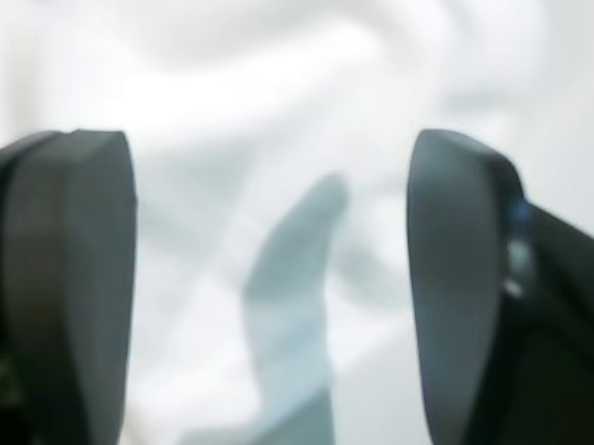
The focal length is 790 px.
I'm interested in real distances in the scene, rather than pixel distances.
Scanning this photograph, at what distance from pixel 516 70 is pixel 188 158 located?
0.087m

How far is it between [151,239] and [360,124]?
5.4cm

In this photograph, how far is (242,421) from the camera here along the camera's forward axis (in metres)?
0.181

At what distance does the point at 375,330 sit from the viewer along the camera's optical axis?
0.191 meters

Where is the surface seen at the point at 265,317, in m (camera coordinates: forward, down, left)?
(0.181, 0.022, 0.007)

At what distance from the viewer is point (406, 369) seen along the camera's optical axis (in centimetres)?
19.4

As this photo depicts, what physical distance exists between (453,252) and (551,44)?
12.4 cm

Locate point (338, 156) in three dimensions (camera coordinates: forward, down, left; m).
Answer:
(0.180, -0.015, -0.010)

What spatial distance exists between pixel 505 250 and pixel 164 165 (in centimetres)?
10.0

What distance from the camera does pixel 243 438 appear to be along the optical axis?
18.1 centimetres

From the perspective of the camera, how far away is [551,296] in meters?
0.077

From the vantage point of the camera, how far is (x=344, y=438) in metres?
0.190

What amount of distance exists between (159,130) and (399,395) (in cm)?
8.7

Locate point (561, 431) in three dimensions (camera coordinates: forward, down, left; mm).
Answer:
(76, 20, -26)

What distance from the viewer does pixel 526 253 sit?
0.265 feet

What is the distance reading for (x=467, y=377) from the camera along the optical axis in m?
0.088

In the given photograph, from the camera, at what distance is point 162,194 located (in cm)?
16.8

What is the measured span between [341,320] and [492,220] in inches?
4.22
